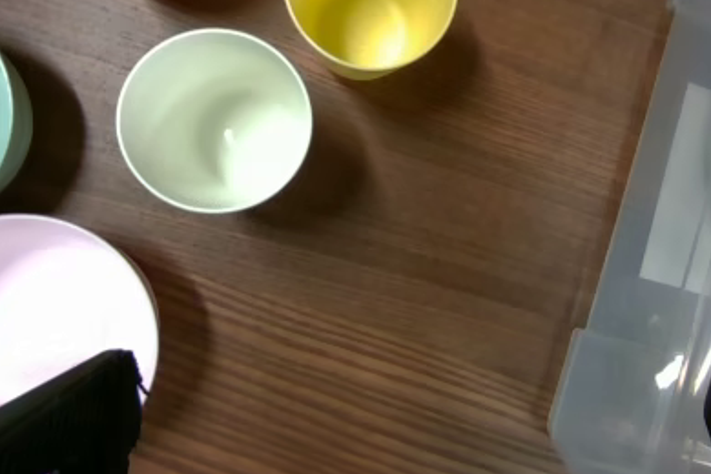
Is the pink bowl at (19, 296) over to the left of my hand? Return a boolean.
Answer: true
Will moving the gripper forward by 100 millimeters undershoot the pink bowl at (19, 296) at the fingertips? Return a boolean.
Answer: true
